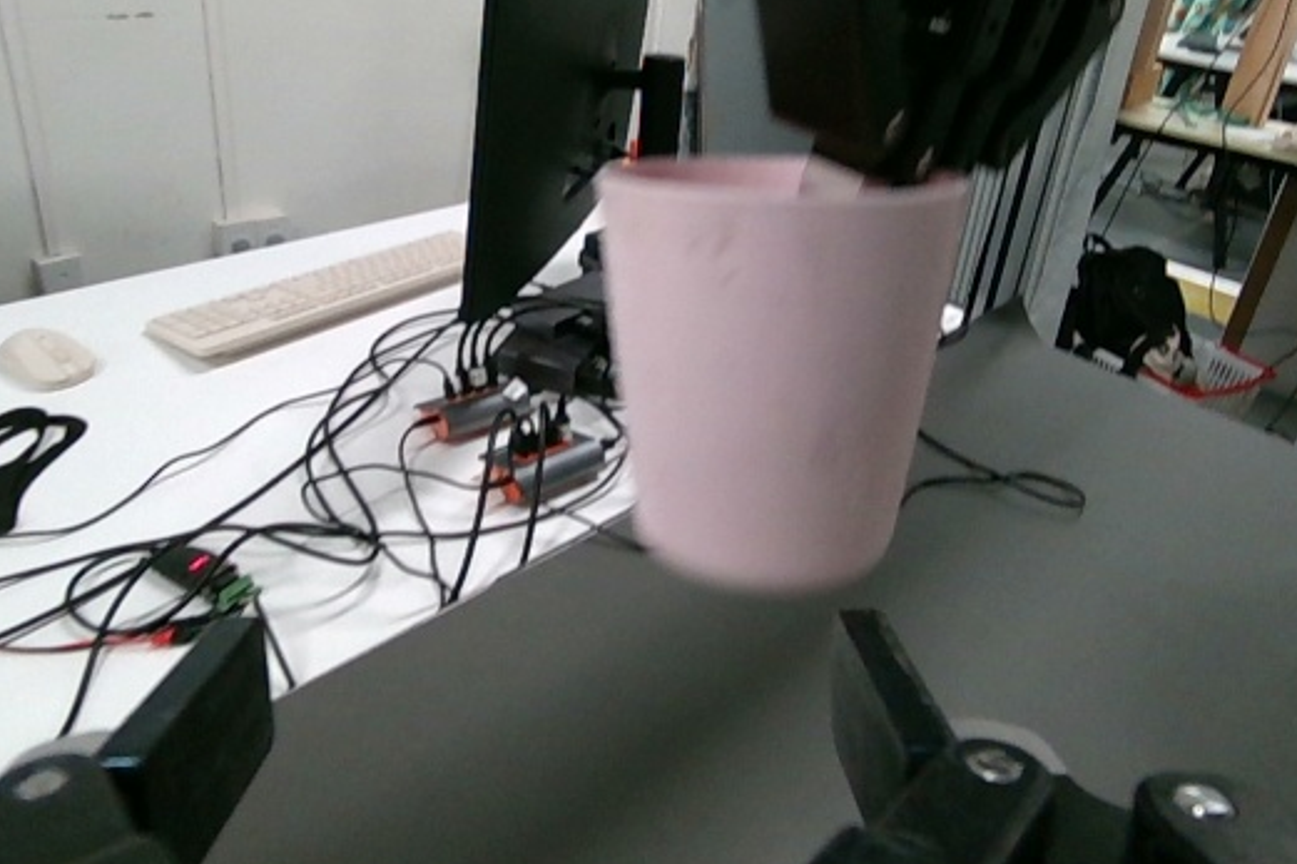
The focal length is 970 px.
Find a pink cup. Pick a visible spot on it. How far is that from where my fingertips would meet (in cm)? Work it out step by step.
Where the fingertips would meet: at (554, 674), depth: about 16.4 cm
Pink cup: at (775, 309), depth: about 22.1 cm
Ahead = object depth - fingertip depth = 22.1 - 16.4 = 5.7 cm
Right of the fingertips: about 4.7 cm
Down from the fingertips: about -6.2 cm
Straight-line distance = sqrt(ahead^2 + right^2 + down^2) = sqrt(5.7^2 + 4.7^2 + (-6.2)^2) = 9.6 cm
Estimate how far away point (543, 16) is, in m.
0.77
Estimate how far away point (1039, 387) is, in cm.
108.4
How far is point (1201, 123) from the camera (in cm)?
241.7
